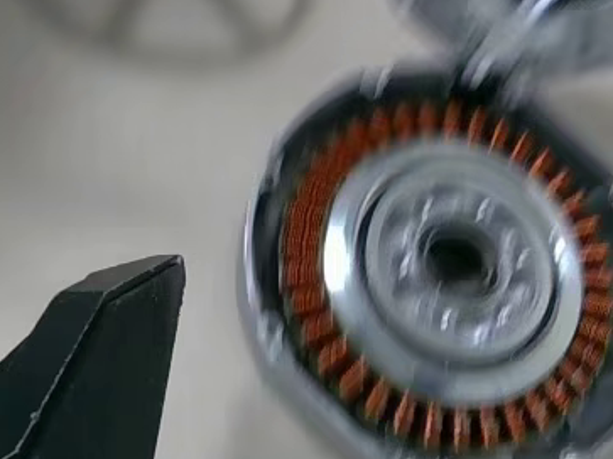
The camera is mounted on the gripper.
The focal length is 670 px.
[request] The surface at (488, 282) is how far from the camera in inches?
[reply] Looks like 5.7 in.
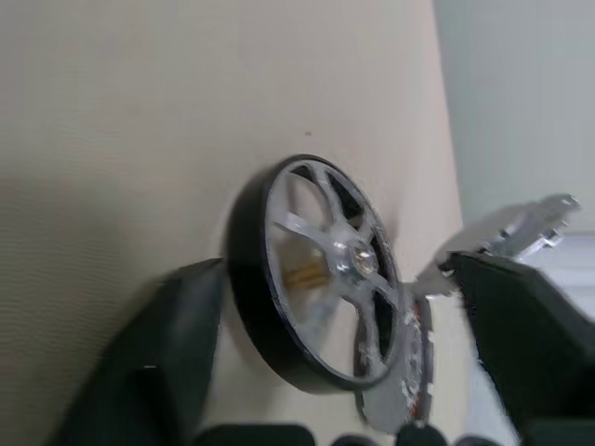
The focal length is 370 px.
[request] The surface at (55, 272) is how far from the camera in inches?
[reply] Looks like 2.9 in.
